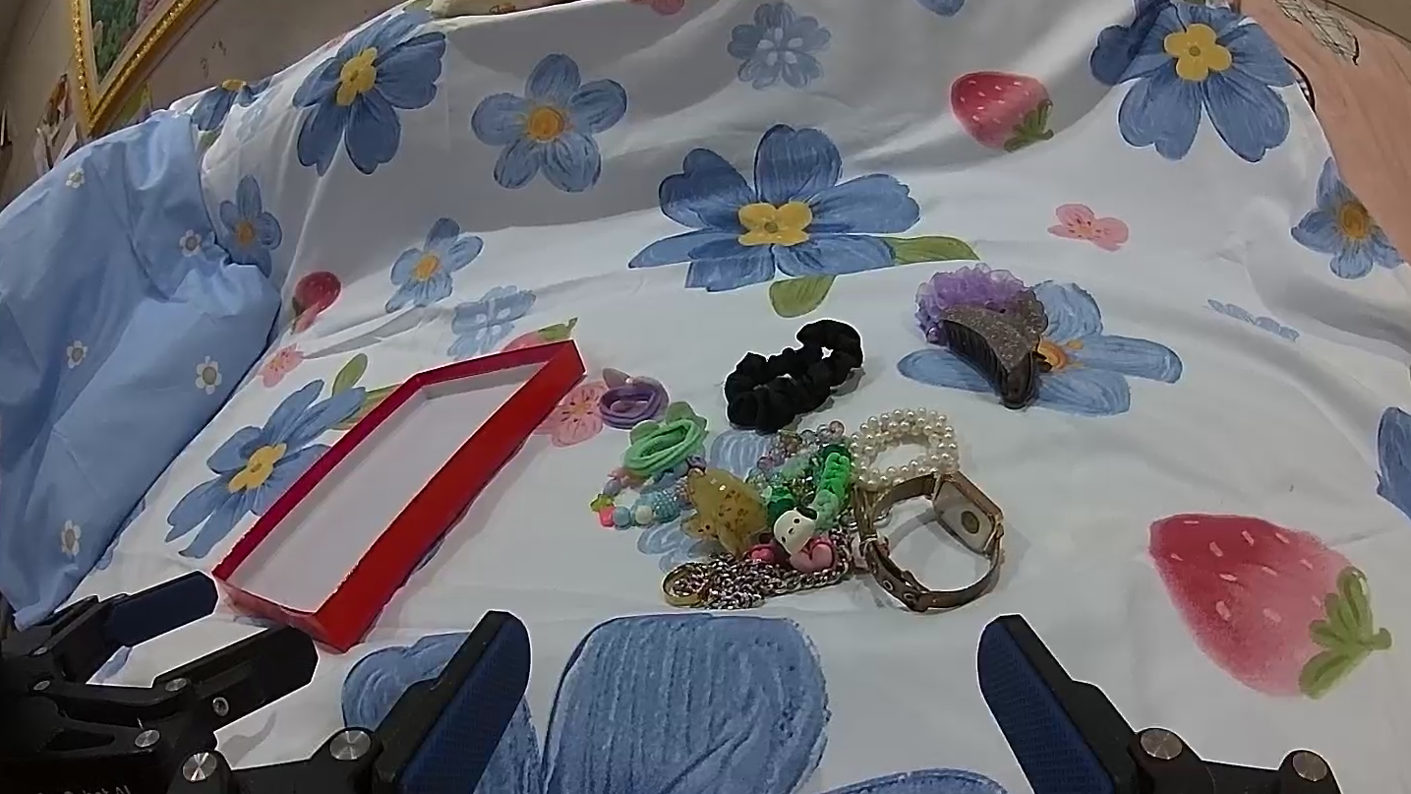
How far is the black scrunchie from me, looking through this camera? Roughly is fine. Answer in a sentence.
The black scrunchie is at a depth of 13 in.
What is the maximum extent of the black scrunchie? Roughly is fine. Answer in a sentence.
The longest measurement of the black scrunchie is around 4 in.
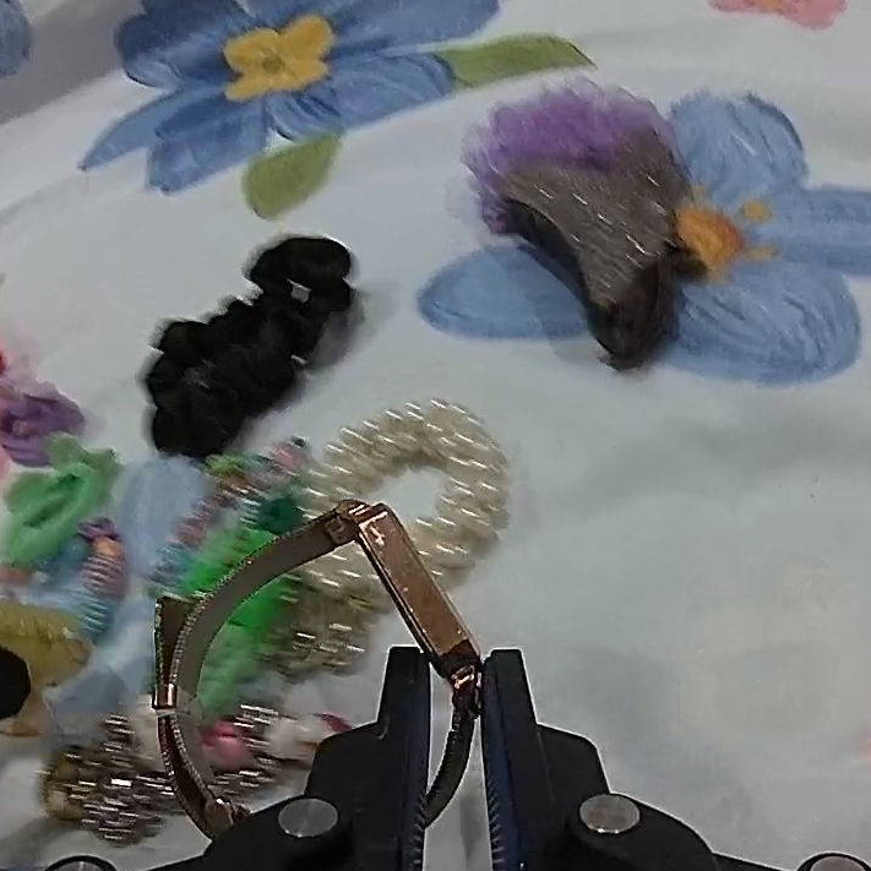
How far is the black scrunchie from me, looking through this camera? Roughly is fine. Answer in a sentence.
The black scrunchie is at a depth of 10 in.
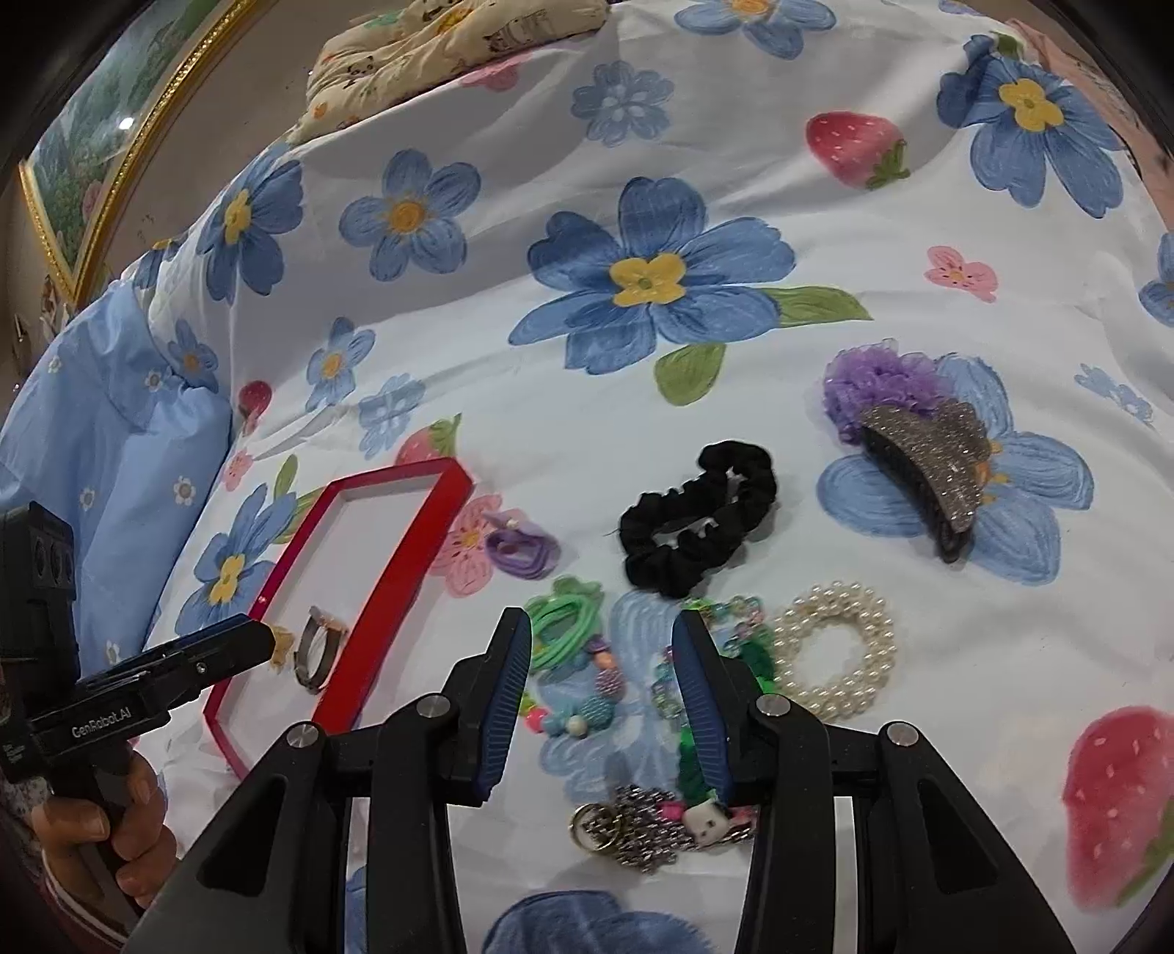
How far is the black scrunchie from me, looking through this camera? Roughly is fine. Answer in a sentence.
The black scrunchie is at a depth of 8 in.
